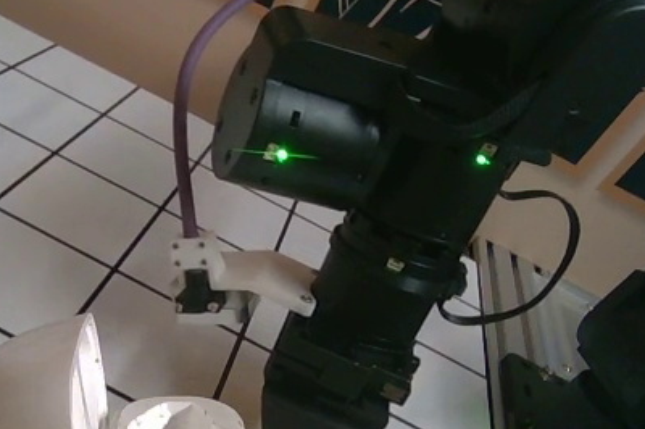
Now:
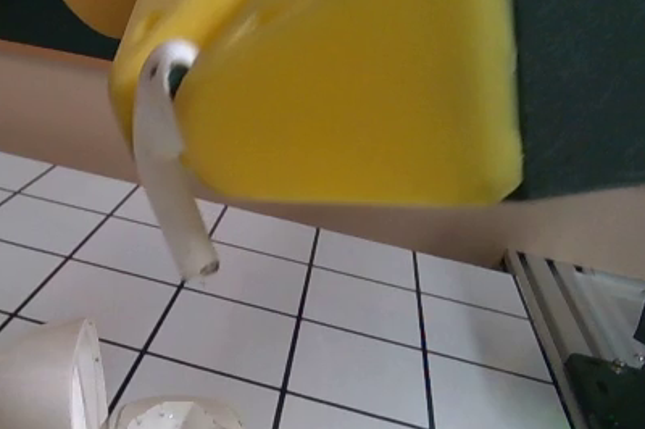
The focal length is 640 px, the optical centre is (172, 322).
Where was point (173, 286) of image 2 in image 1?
[154, 206]
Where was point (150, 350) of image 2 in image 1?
[121, 269]
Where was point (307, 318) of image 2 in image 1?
hidden
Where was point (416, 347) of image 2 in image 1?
hidden
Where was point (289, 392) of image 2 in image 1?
[246, 338]
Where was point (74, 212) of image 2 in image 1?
[68, 103]
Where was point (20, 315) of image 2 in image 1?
out of view
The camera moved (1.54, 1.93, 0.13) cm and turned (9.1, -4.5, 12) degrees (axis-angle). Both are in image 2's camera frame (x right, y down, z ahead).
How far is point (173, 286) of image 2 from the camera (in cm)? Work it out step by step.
Match in image 1: (154, 206)
Lens distortion: small
Corrected for the turn = (154, 206) rotated by (-9.1, 4.5, -12) degrees = (191, 309)
Parallax in y = 309 − 286 = 23 px
Pixels from centre = 309 − 322 = -13 px
Depth = (focal length × move down − pixels from centre × move ahead) ÷ parallax = (640 × 1.93 − (-13) × 0.13) ÷ 23 = (1235.2 − (-1.69)) ÷ 23 = 1236.89 ÷ 23 = 53.8 cm
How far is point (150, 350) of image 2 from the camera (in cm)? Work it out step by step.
Match in image 1: (121, 269)
Lens distortion: small
Corrected for the turn = (121, 269) rotated by (-9.1, 4.5, -12) degrees = (172, 377)
Parallax in y = 377 − 350 = 27 px
Pixels from centre = 377 − 322 = 55 px
Depth = (focal length × move down − pixels from centre × move ahead) ÷ parallax = (640 × 1.93 − 55 × 0.13) ÷ 27 = (1235.2 − 7.15) ÷ 27 = 1228.05 ÷ 27 = 45.5 cm
